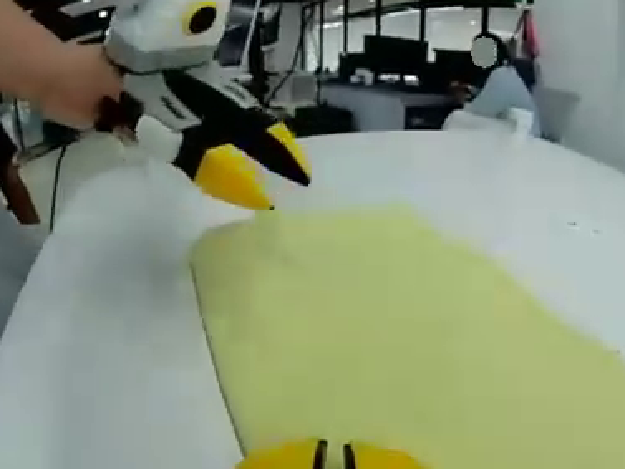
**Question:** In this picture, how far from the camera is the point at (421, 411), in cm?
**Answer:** 14.5 cm or so.

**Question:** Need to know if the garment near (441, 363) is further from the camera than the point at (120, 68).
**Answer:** no

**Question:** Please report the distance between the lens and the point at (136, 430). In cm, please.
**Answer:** Its depth is about 13.7 cm.

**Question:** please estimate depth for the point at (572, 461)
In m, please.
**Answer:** 0.104 m from the camera.

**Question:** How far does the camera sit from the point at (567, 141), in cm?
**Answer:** Around 178.8 cm.

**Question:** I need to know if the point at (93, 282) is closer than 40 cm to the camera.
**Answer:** yes

